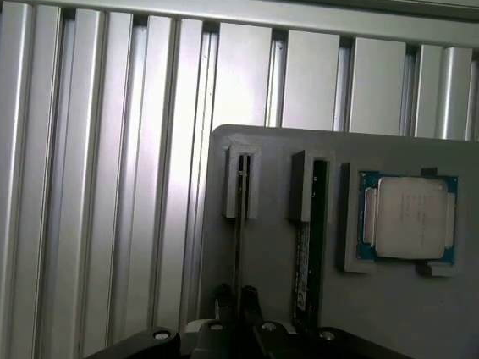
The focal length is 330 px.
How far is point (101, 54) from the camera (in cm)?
18.6
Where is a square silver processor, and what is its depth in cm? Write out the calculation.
Position in the image: (410, 210)
Edge pixels: (364, 216), (453, 219)
Apparent span = sqrt((453 - 364)**2 + (219 - 216)**2) = 89 px
Physical span ~ 4.8 cm
Distance = focal length * physical span / apparent span = 330 * 4.8 / 89 = 17.8 cm
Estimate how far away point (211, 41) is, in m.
0.190
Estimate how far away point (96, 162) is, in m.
0.186
